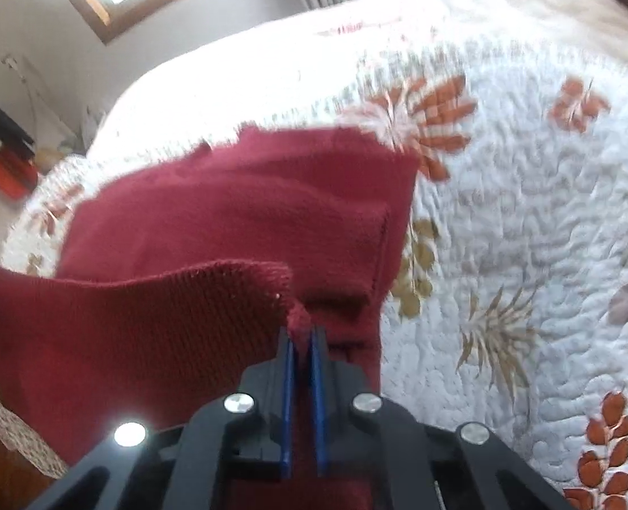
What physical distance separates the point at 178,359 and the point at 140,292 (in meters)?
0.034

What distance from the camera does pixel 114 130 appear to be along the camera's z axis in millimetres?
1168

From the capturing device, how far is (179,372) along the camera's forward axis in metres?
0.139

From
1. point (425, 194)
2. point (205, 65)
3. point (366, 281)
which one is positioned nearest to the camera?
point (366, 281)

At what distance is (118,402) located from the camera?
0.475 ft

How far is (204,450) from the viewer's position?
0.061m

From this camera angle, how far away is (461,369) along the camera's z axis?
0.849 ft

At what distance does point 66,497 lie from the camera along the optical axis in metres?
0.043

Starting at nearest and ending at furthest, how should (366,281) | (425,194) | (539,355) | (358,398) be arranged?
(358,398), (366,281), (539,355), (425,194)

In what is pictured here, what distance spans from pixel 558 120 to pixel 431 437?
32.9cm

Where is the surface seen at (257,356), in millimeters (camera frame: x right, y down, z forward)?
(-22, 40, 132)

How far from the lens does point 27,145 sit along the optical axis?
1.596 m

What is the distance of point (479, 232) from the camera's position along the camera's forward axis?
0.288m

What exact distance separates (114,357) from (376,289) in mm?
137

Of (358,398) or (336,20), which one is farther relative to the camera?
(336,20)

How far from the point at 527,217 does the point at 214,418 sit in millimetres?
294

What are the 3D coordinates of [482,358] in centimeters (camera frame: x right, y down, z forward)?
(14.2, 8.7, 25.7)

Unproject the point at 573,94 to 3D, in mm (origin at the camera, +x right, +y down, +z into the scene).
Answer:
(267, -163, 251)

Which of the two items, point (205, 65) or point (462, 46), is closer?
point (462, 46)

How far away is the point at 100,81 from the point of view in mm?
1968

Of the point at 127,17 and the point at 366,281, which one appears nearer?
the point at 366,281

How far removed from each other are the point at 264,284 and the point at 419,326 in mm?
189

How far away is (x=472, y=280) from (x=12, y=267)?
746mm
